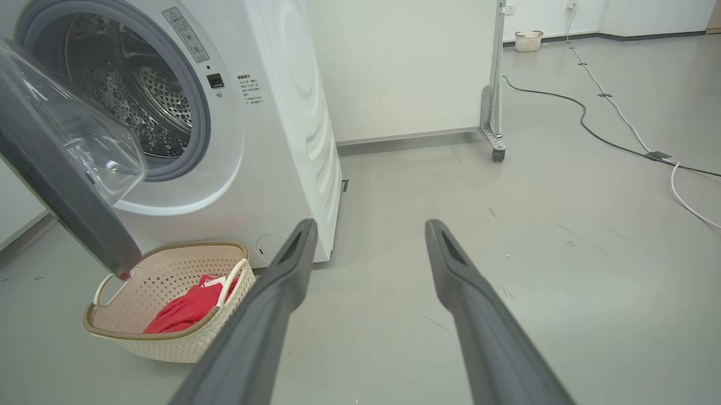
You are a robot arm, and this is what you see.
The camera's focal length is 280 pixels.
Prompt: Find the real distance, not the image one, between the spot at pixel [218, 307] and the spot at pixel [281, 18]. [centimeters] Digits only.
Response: 55.9

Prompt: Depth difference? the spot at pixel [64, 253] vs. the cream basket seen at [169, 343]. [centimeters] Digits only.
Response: 49.0

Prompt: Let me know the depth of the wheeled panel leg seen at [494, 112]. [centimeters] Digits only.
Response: 100.5

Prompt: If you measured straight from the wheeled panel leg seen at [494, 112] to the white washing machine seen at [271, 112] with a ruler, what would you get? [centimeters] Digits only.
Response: 86.8

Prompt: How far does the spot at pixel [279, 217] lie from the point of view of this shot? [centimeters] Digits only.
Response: 60.4

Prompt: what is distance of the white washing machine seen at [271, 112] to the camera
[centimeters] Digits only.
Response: 46.6

